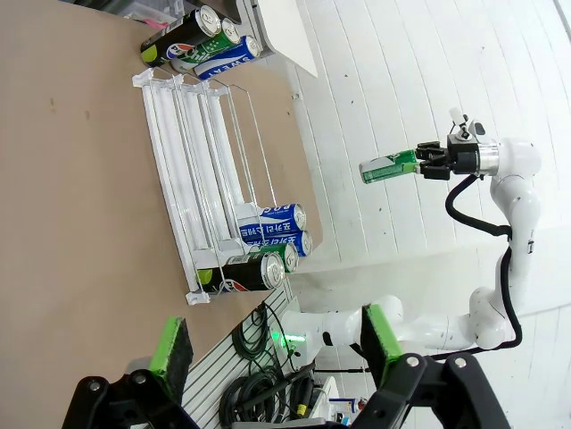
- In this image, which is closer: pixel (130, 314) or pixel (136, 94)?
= pixel (130, 314)
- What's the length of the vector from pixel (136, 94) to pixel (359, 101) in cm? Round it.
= 170
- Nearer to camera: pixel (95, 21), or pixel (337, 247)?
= pixel (95, 21)
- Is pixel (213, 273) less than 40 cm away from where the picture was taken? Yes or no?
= No.
